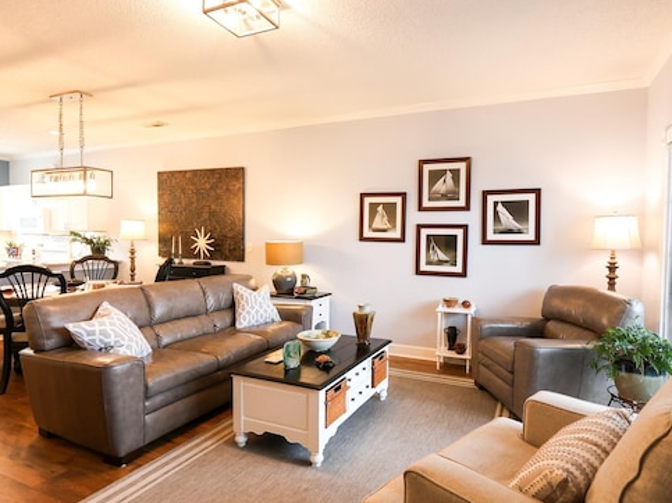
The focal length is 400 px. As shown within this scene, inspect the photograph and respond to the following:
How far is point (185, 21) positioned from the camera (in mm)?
2681

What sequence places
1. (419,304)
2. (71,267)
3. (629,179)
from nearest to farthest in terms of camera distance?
1. (629,179)
2. (419,304)
3. (71,267)

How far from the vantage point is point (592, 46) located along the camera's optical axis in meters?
2.82

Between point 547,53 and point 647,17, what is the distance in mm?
642

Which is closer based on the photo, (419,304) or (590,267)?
(590,267)

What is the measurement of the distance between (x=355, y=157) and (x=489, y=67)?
5.76 ft

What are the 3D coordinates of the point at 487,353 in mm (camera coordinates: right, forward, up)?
(1225, 3168, -823)

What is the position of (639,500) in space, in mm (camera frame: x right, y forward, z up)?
(620, 779, -510)

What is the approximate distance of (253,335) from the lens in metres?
3.47

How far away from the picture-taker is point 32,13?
2640 mm

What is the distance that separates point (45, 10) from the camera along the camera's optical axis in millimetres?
2603

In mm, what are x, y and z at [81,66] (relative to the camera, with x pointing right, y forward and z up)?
(-2043, 3441, 1500)

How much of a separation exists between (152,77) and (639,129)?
4.27m

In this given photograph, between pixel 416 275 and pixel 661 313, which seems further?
pixel 416 275

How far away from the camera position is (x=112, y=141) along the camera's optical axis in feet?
19.9

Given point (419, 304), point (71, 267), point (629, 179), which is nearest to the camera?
point (629, 179)

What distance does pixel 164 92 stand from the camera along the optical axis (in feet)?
13.2

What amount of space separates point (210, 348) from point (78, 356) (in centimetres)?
85

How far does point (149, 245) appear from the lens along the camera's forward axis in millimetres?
6066

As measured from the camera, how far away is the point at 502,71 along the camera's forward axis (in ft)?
10.8

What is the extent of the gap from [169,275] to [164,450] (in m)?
3.01

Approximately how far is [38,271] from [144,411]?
1957 mm

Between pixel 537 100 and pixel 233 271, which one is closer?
pixel 537 100
